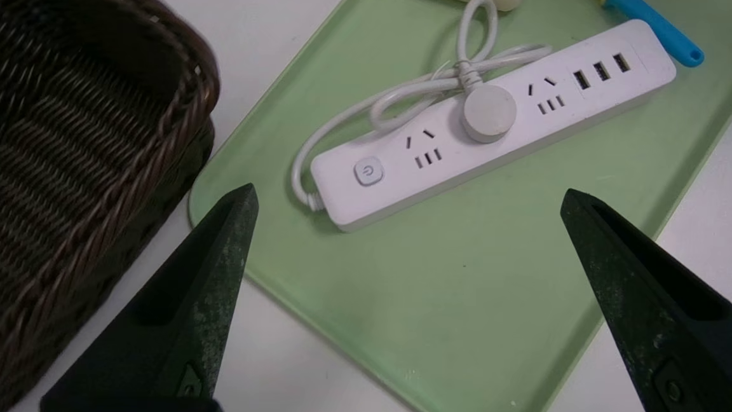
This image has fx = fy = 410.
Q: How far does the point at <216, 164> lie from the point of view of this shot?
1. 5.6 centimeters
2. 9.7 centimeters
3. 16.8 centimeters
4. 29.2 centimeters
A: 4
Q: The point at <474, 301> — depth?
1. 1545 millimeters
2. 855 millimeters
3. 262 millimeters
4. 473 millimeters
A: 3
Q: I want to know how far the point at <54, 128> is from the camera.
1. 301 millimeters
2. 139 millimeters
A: 1
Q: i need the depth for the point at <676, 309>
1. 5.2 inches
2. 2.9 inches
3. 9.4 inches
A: 2
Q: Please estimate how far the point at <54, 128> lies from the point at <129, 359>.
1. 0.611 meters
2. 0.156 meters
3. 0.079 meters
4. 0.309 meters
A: 4
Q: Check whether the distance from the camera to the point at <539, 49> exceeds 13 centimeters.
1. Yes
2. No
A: 1
